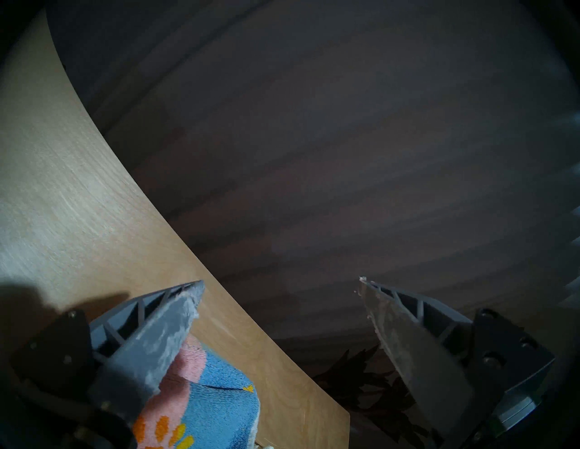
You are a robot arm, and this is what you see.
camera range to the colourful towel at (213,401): 0.16 meters
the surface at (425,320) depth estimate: 0.07 meters
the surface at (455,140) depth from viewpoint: 0.60 meters
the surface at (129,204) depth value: 0.21 meters
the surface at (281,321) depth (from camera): 1.23 meters
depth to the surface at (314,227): 0.86 meters
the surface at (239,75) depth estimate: 0.61 meters
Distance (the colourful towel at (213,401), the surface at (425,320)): 0.18 meters
